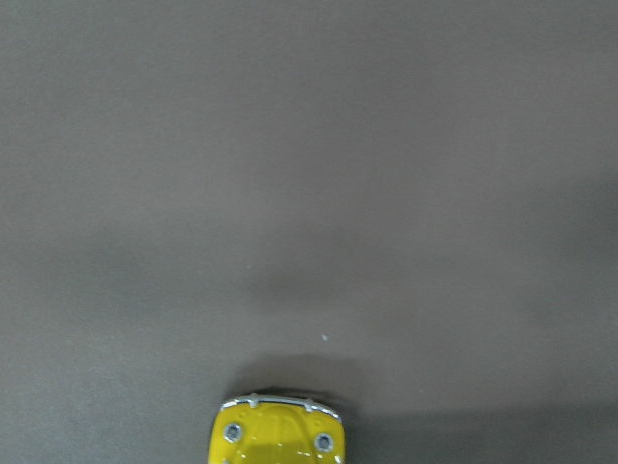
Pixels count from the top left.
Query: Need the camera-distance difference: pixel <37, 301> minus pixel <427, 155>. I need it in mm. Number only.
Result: 21
